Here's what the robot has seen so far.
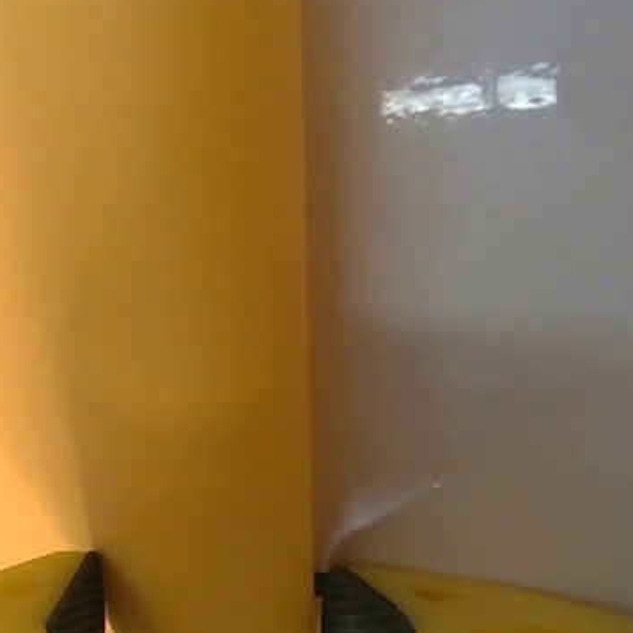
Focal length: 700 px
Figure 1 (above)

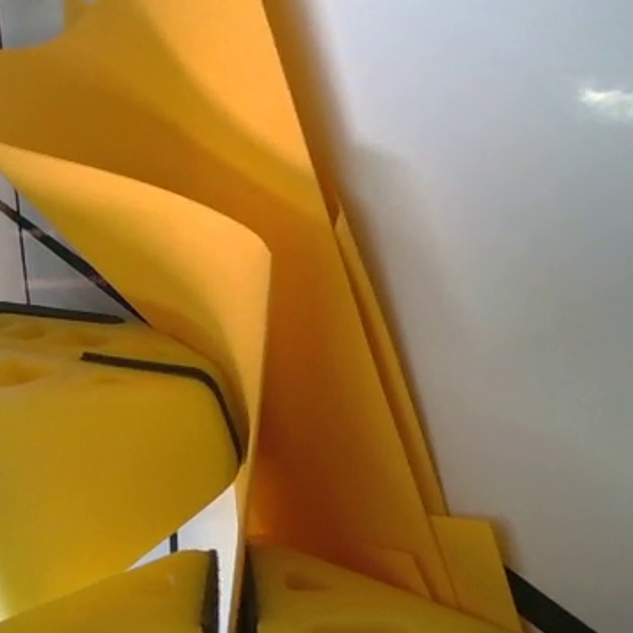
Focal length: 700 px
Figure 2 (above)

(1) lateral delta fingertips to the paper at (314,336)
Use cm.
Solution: right 1.0
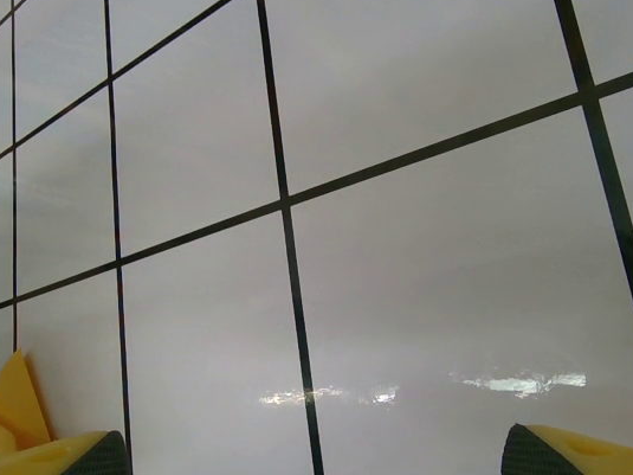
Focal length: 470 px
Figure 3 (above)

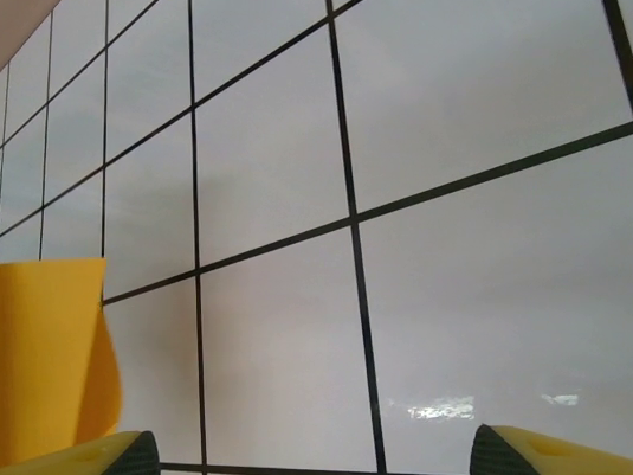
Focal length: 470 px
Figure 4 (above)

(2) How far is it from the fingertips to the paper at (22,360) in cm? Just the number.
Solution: 13.6
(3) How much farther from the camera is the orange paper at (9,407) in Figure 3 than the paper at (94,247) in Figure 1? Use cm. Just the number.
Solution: 19.3
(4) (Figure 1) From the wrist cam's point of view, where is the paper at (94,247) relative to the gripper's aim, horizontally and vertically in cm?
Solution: left 1.5 and up 4.7
